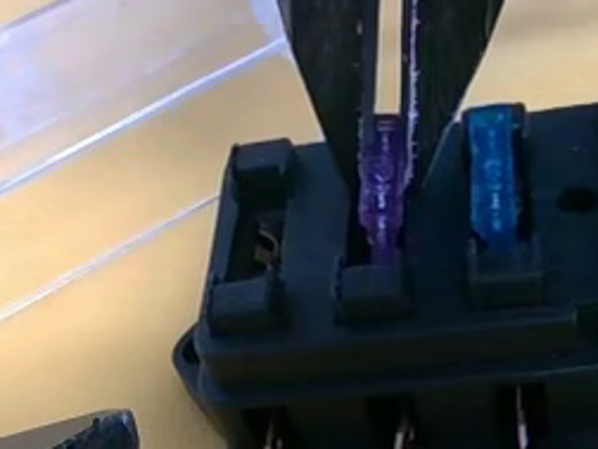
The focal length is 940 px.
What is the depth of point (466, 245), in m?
0.107
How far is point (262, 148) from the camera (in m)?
0.120
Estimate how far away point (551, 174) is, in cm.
11.2
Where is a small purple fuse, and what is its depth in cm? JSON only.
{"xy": [378, 210], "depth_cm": 10.6}
